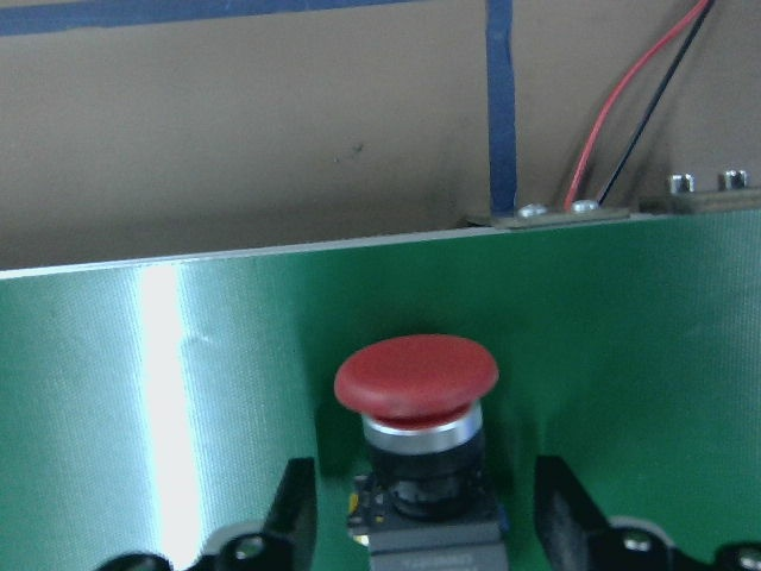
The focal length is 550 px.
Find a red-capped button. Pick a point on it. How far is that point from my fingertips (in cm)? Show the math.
Where the fingertips would meet: pixel (423, 484), depth ≈ 16.0 cm
Red-capped button: pixel (415, 378), depth ≈ 13.3 cm
Ahead = object depth - fingertip depth = 13.3 - 16.0 = -2.7 cm
Right of the fingertips ≈ -0.4 cm
Down from the fingertips ≈ -3.5 cm
Total distance = sqrt(ahead^2 + right^2 + down^2) = sqrt((-2.7)^2 + (-0.4)^2 + (-3.5)^2) = 4.4 cm
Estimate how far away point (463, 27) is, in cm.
20.8
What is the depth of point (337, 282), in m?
0.153
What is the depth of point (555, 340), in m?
0.156
